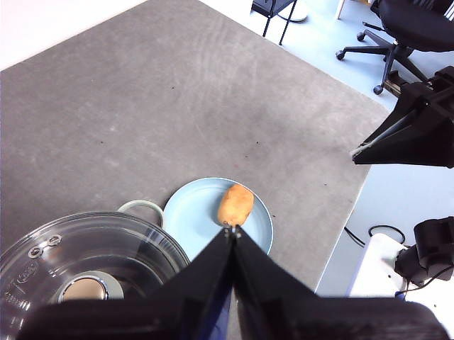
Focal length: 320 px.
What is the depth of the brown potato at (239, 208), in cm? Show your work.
Actual size ≈ 5.6 cm
Endpoints: (222, 200), (249, 213)
Apparent size = sqrt((249 - 222)^2 + (213 - 200)^2) = 30 px
Depth = focal length * actual size / apparent size = 320 * 5.6 / 30 = 59.7 cm
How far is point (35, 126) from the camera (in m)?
0.629
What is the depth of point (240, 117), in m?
0.752
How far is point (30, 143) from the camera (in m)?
0.607
